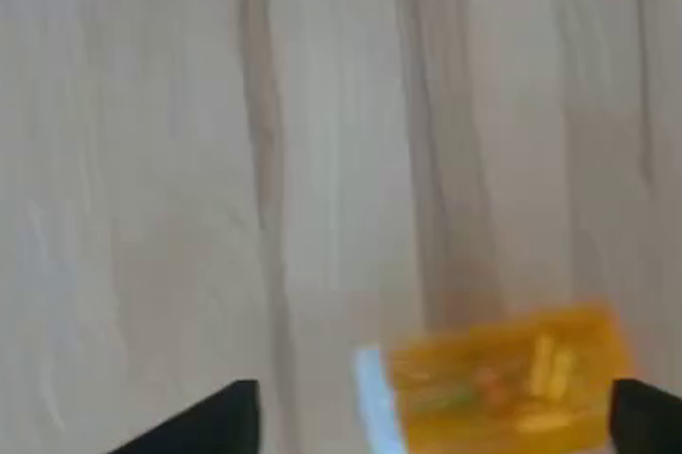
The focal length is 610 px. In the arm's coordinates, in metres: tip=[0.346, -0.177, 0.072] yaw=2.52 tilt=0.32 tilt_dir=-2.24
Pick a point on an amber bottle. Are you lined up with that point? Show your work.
Amber bottle: pixel (492, 402)
Going straight down, the gripper lands at: (416, 361)
Offset right in the image ≈ 0.021 m
Offset up in the image ≈ -0.011 m
Image right, in the arm's axes = (cos(yaw), sin(yaw)) = (cos(2.52), sin(2.52)) = (-0.813, 0.582)
Image up, in the arm's axes = (-sin(yaw), cos(yaw)) = (-0.582, -0.813)
Move = offset right × image right + offset up × image up = 0.021 × (-0.813, 0.582) + (-0.011) × (-0.582, -0.813) = (-0.011, 0.021) m
New position = tip + move = (0.346, -0.177) + (-0.011, 0.021) = (0.335, -0.156) m
Length of the move = √((-0.011)² + 0.021²) = 0.024 m
Lined up (within 0.02 m)? 0.024 ≥ 0.02, so no
